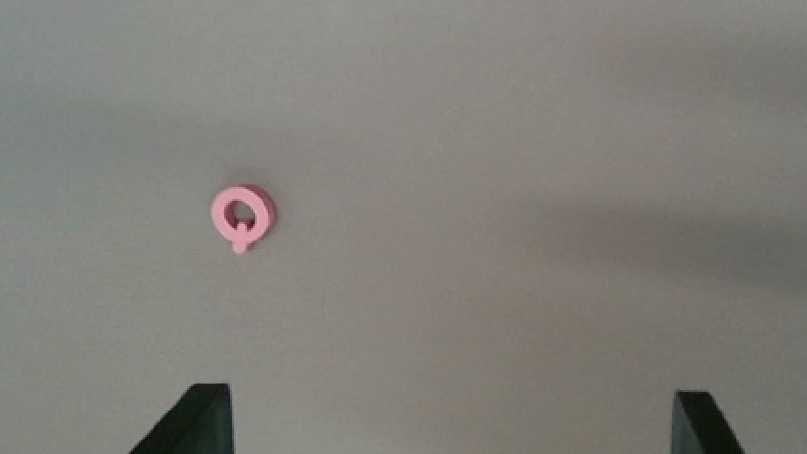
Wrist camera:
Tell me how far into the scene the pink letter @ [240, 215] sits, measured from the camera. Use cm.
41.7 cm.
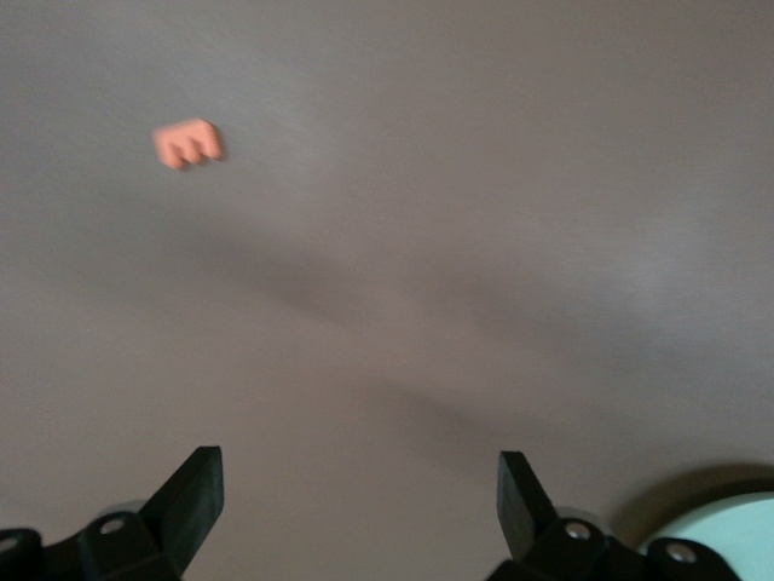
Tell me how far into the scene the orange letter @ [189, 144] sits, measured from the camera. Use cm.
26.3 cm.
